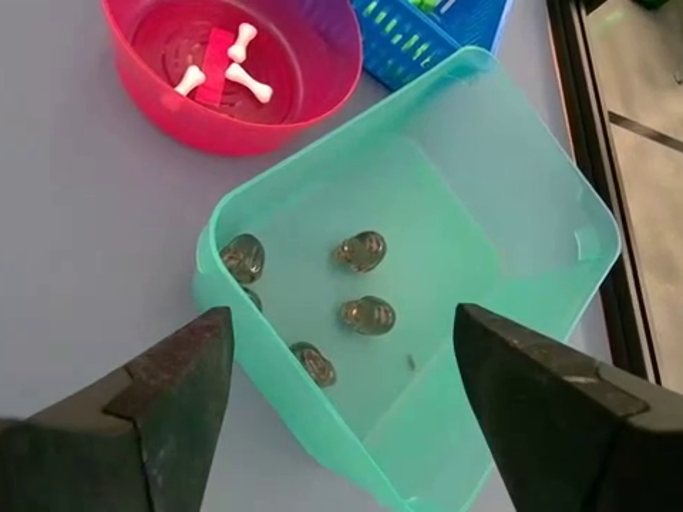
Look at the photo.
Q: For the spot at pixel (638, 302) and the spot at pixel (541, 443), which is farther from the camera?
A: The spot at pixel (638, 302), I'd say.
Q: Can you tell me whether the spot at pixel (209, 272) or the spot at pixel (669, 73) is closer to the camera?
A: The spot at pixel (209, 272) is in front.
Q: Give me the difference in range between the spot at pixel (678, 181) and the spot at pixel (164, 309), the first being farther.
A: Around 2.030 meters deeper.
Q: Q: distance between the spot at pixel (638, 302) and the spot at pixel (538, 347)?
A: My estimate is 0.292 meters.
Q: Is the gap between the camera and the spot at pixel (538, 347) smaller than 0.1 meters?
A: Yes
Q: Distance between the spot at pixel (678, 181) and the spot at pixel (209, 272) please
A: Somewhere around 2.609 meters.
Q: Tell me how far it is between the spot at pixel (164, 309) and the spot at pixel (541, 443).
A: 0.151 meters or so.
